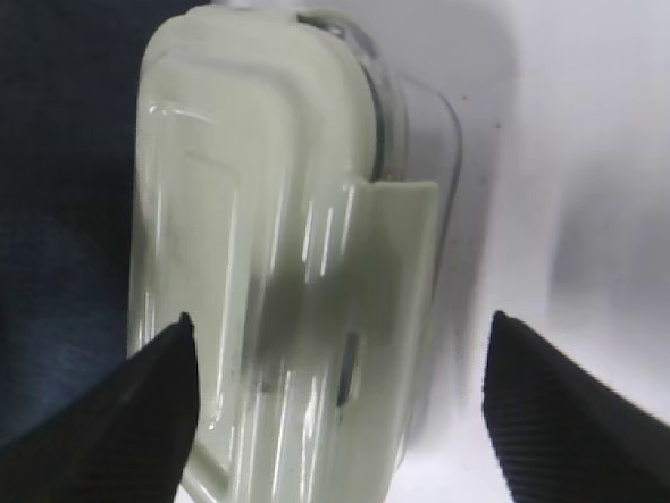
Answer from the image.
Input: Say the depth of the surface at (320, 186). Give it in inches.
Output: 4.8 in
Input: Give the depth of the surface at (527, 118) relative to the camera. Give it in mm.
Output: 147 mm
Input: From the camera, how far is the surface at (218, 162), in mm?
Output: 145 mm
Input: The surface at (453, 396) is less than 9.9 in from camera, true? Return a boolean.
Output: true
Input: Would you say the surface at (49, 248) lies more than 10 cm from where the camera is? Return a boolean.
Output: true
